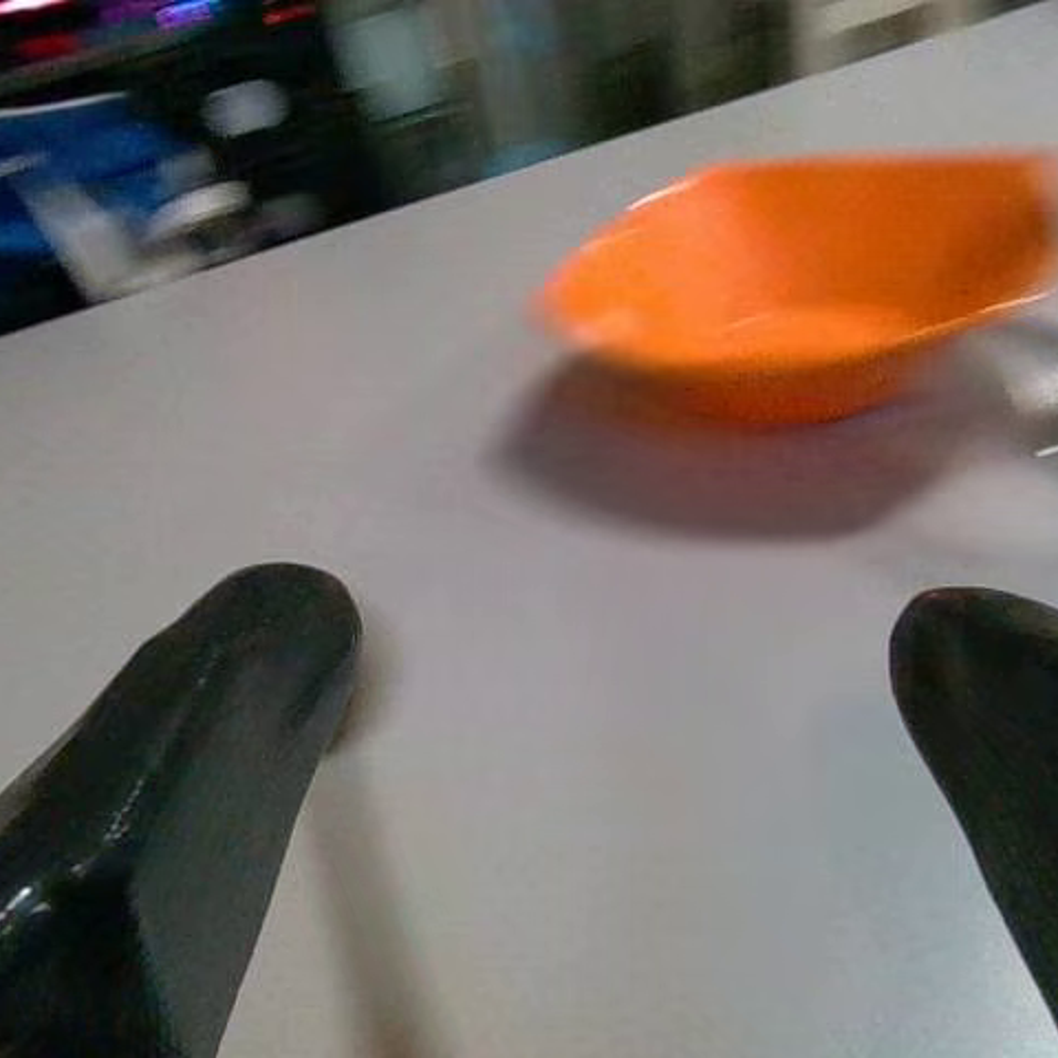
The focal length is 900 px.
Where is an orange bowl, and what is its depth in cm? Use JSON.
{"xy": [776, 292], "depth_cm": 39.4}
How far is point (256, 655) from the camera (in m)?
0.077
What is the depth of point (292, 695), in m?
0.084
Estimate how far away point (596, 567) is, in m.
0.295
